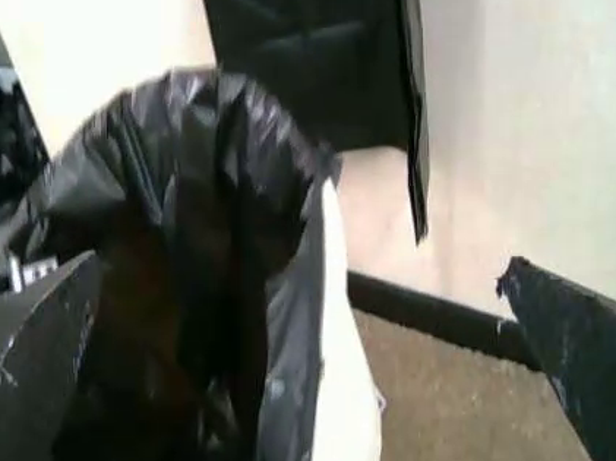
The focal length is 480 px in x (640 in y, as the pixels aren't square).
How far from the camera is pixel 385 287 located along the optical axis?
0.660 metres

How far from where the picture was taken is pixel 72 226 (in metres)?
0.330

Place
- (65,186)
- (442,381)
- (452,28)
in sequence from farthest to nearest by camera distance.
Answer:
(442,381)
(452,28)
(65,186)

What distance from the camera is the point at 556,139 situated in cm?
47.1

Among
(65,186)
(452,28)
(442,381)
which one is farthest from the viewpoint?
(442,381)

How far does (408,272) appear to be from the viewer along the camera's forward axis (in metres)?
0.633

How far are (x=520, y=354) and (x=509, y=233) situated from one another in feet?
0.467

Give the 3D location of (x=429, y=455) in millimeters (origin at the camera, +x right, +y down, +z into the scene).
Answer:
(145, 205, 588)

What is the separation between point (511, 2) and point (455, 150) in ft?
0.406

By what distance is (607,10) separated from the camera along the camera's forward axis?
40.6 centimetres

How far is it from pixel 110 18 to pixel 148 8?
0.072m

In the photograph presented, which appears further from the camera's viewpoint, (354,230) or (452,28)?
(354,230)

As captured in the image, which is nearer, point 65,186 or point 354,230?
point 65,186

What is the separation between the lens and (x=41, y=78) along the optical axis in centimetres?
73.5

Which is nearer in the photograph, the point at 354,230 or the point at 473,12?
the point at 473,12

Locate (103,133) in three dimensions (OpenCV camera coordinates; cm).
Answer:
(-14.8, -5.3, 33.0)

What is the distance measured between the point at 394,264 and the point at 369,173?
0.106 m

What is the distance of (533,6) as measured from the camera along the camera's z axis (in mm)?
424

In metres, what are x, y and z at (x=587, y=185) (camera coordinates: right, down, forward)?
(0.260, -0.031, 0.481)

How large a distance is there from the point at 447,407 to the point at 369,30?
361 mm

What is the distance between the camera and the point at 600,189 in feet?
1.570

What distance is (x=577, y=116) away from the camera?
45.4cm

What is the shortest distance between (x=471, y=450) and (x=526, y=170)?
0.254 meters
